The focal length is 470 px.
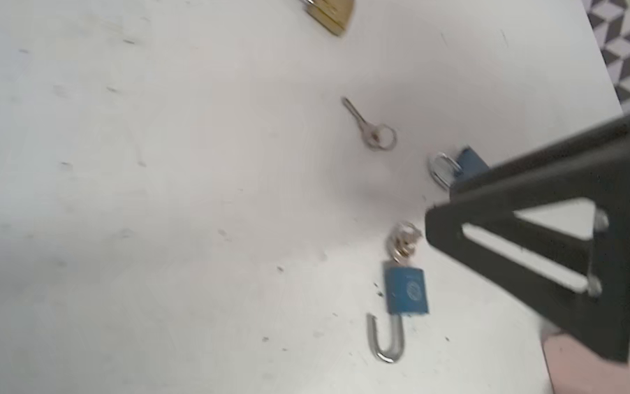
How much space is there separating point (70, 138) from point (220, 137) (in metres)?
0.07

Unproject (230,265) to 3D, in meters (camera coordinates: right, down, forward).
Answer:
(-0.037, 0.030, 0.208)

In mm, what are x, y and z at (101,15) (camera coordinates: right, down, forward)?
(-93, -73, 211)

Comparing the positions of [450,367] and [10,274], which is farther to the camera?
[450,367]

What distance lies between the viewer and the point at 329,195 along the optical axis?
0.26 m

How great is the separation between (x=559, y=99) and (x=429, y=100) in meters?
0.20

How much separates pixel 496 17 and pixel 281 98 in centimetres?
27.9

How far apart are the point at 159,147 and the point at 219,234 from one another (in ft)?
0.14

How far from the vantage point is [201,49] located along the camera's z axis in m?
0.24

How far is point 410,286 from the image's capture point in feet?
0.84

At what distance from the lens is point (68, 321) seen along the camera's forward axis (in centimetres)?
16.4

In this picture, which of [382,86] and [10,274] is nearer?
[10,274]

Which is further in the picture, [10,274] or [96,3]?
[96,3]

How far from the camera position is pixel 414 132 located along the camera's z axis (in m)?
0.32

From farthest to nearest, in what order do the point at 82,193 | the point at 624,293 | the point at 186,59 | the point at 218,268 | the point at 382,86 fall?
the point at 382,86, the point at 186,59, the point at 218,268, the point at 82,193, the point at 624,293

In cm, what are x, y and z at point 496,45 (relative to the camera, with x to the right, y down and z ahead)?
(16.1, -12.4, 42.5)

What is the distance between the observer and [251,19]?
26.4 centimetres

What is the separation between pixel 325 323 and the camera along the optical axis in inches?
8.93

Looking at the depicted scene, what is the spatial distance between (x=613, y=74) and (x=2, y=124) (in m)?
0.69

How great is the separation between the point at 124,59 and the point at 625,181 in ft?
0.64

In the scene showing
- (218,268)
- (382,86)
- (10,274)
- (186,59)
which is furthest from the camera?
(382,86)

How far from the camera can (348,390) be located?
222mm

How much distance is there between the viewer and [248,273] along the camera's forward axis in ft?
0.69
